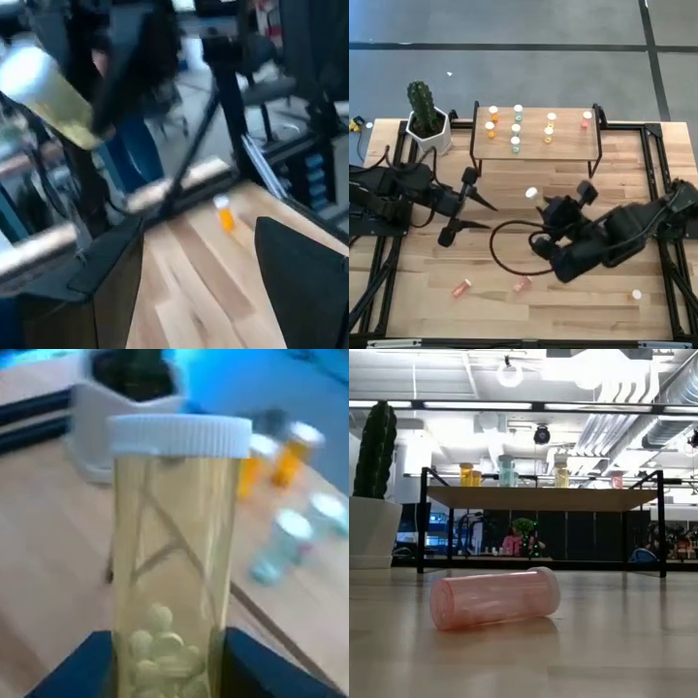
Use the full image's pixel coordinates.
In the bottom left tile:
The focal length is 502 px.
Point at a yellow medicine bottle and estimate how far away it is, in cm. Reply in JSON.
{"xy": [173, 579], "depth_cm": 9.5}
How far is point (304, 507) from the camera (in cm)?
49.1
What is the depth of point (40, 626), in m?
0.52
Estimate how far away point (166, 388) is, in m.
0.62
